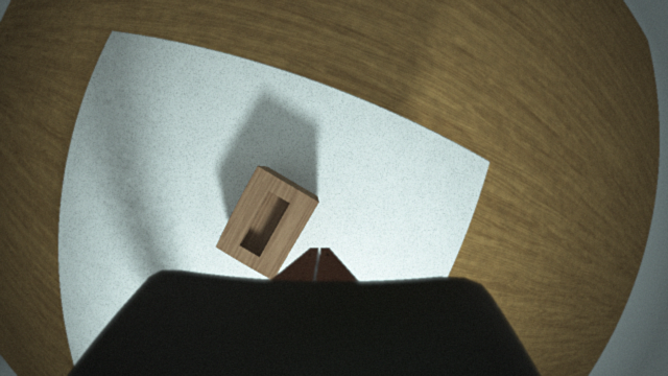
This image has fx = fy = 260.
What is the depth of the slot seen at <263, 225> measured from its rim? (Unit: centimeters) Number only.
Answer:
2
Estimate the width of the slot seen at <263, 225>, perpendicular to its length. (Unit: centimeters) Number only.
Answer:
3
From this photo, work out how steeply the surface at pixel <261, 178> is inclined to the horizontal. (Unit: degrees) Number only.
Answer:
0
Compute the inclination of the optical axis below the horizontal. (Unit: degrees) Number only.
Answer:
84
